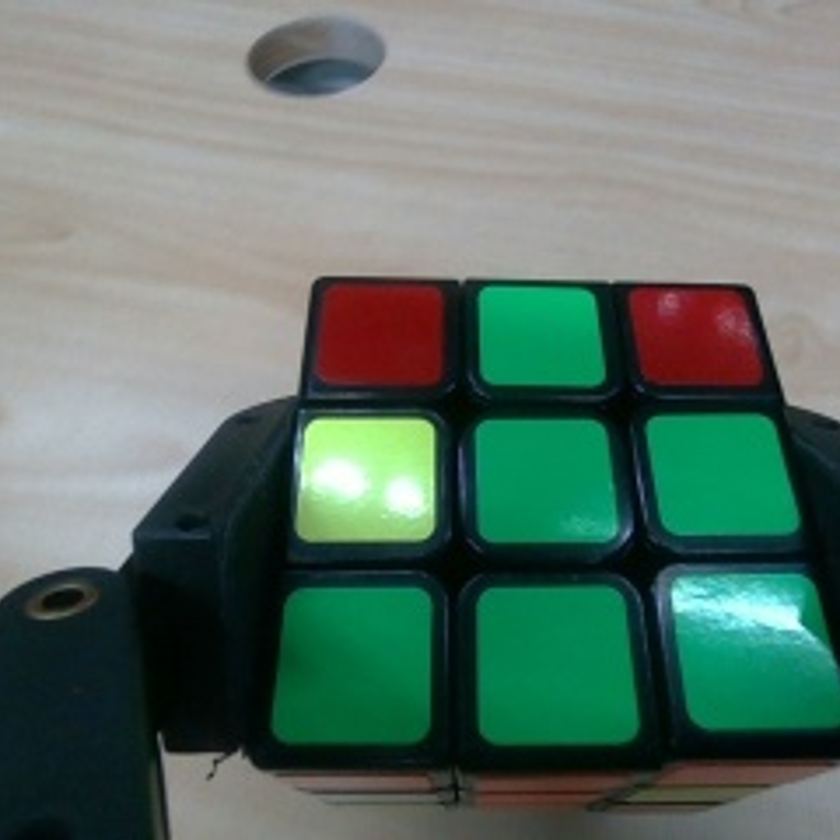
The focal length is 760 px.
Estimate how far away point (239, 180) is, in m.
0.24
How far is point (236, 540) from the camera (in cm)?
6.8
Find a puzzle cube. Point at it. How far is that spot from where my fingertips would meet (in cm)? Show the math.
Where the fingertips would meet: at (510, 463), depth ≈ 11.2 cm
Puzzle cube: at (547, 526), depth ≈ 8.1 cm
Ahead = object depth - fingertip depth = 8.1 - 11.2 = -3.1 cm
Right of the fingertips ≈ 0.1 cm
Down from the fingertips ≈ 0.5 cm
Distance = √(ahead² + right² + down²) = √((-3.1)² + 0.1² + 0.5²) = 3.1 cm
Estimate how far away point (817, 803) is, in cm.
13.9
